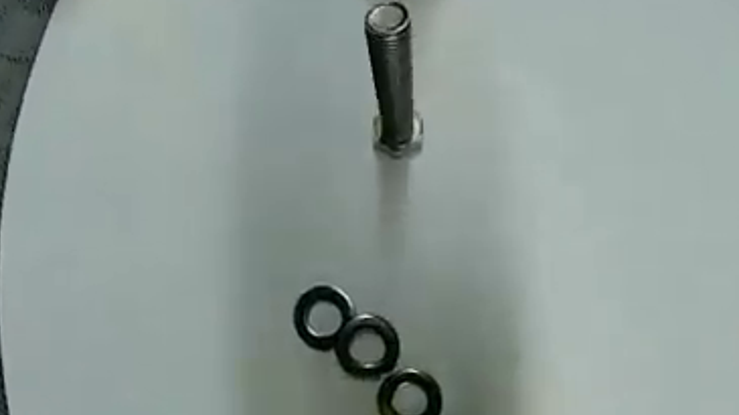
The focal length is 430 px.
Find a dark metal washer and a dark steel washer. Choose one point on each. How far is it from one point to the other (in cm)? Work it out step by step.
Dark metal washer: pixel (331, 296), depth: about 12.9 cm
Dark steel washer: pixel (363, 322), depth: about 12.8 cm
Gap in the image plane: about 1.3 cm
Depth gap = 12.9 - 12.8 = 0.1 cm
Total distance = sqrt(gap in the image plane^2 + depth gap^2) = sqrt(1.3^2 + 0.1^2) = 1.3 cm
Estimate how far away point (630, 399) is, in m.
0.126
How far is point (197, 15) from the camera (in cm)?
14.4
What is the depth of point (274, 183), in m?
0.134
